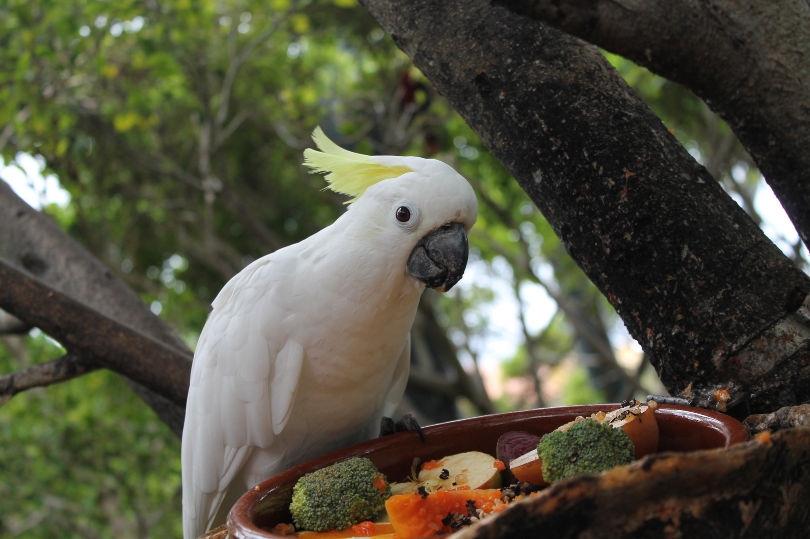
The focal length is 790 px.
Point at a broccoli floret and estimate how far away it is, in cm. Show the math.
Position in the image: (339, 496)
Endpoints: (291, 512), (386, 480)
Span in the image = sqrt((386 - 291)^2 + (512 - 480)^2) = 100 px
Actual span ≈ 6.3 cm
Depth = focal length * actual span / span in the image = 790 * 6.3 / 100 = 49.8 cm
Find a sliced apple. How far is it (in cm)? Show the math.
Position in the image: (455, 474)
Endpoints: (391, 486), (498, 469)
Span in the image = sqrt((498 - 391)^2 + (486 - 469)^2) = 108 px
Actual span ≈ 7.2 cm
Depth = focal length * actual span / span in the image = 790 * 7.2 / 108 = 52.7 cm
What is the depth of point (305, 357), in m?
0.61
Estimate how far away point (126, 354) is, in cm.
68.9
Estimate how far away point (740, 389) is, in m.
0.49
